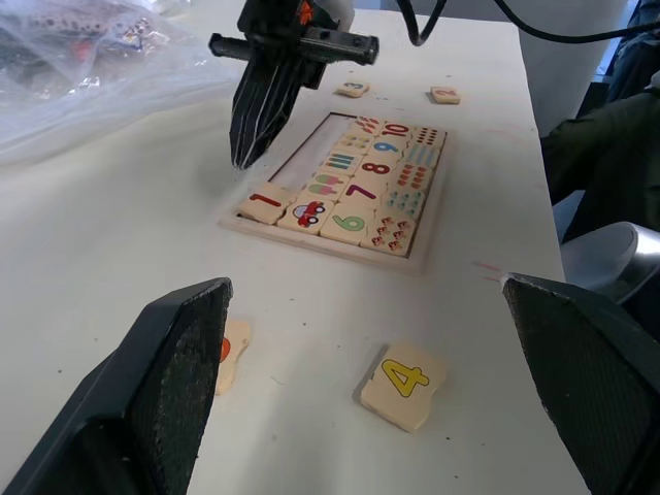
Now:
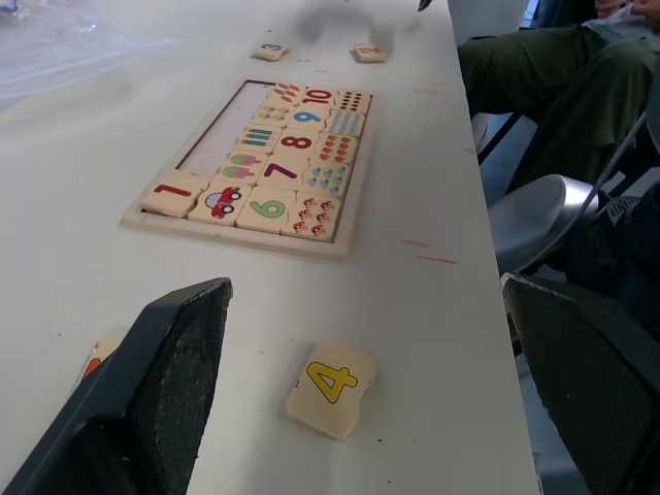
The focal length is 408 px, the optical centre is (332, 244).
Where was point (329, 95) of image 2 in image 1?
[406, 129]
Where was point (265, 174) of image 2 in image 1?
[347, 193]
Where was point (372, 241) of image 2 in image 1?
[445, 261]
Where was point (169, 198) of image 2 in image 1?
[262, 206]
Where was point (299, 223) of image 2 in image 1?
[377, 237]
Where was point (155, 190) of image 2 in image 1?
[250, 198]
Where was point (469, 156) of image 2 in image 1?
[541, 192]
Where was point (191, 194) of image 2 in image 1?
[281, 205]
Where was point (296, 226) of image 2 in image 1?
[374, 240]
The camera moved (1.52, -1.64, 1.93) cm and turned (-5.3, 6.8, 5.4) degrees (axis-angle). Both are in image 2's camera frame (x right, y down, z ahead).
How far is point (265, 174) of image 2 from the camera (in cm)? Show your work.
Match in image 1: (347, 193)
Lens distortion: small
Corrected for the turn = (347, 193) rotated by (5.3, -6.8, -5.4) degrees = (292, 155)
Disparity in x = 292 - 265 = 27 px
Pixels from centre = 292 - 332 = -40 px
Depth = (focal length · move right - pixels from centre · move ahead) / disparity = (408 · 1.52 - (-40) · 1.93) / 27 = (620.16 - (-77.2)) / 27 = 697.36 / 27 = 25.8 cm
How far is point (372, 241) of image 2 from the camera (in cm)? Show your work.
Match in image 1: (445, 261)
Lens distortion: small
Corrected for the turn = (445, 261) rotated by (5.3, -6.8, -5.4) degrees = (394, 215)
Disparity in y = 215 - 241 = -26 px
Pixels from centre = 215 - 244 = -29 px
Depth = (focal length · move down - pixels from centre · move ahead) / disparity = (408 · (-1.64) - (-29) · 1.93) / (-26) = (-669.12 - (-55.97)) / (-26) = -613.15 / (-26) = 23.6 cm
